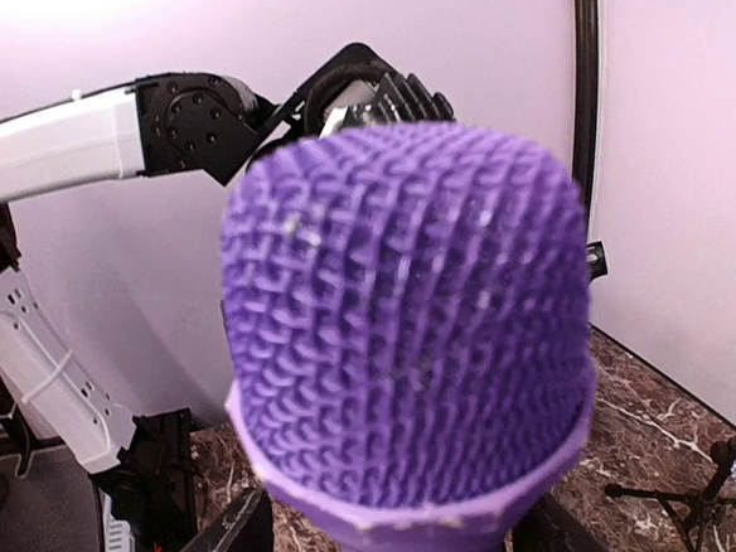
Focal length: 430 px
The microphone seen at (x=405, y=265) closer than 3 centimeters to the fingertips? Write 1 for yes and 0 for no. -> 0
